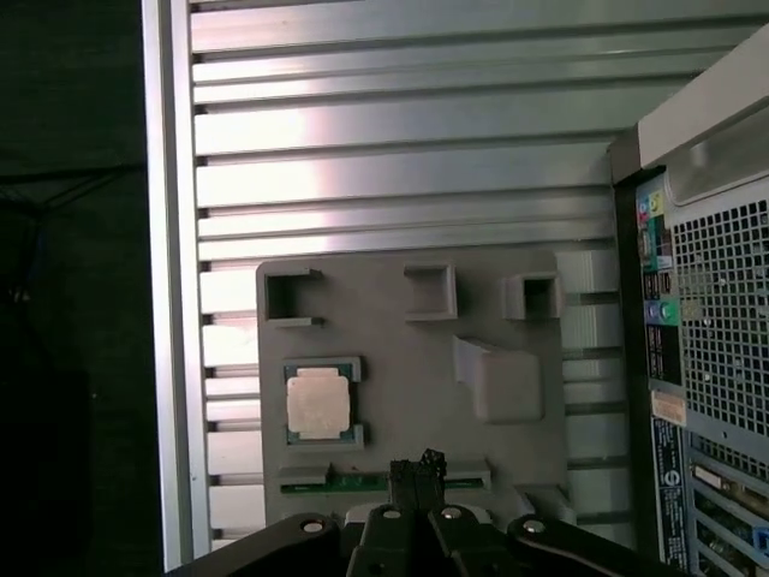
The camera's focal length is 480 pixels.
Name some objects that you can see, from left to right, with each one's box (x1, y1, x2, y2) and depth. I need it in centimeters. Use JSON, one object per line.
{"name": "gray plastic block", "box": [257, 268, 323, 328], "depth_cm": 33.4}
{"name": "gray plastic block", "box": [257, 246, 567, 527], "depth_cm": 34.3}
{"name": "gray plastic block", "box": [279, 465, 329, 487], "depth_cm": 32.2}
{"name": "green RAM module", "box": [281, 474, 483, 494], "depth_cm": 32.8}
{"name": "gray plastic block", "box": [282, 356, 363, 383], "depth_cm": 33.2}
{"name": "gray plastic block", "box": [286, 423, 365, 453], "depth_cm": 33.0}
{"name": "gray plastic block", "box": [404, 262, 458, 322], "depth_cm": 34.2}
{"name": "gray plastic block", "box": [454, 338, 544, 424], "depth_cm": 20.2}
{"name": "gray plastic block", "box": [501, 270, 565, 321], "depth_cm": 33.6}
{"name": "gray plastic block", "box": [512, 488, 537, 518], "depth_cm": 31.7}
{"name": "computer tower", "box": [609, 28, 769, 577], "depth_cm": 26.9}

